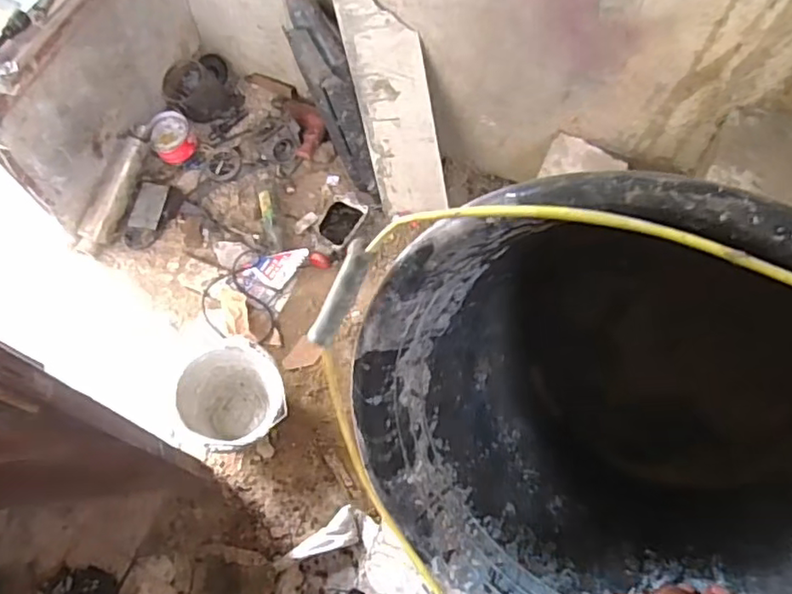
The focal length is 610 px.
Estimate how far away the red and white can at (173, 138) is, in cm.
176.6
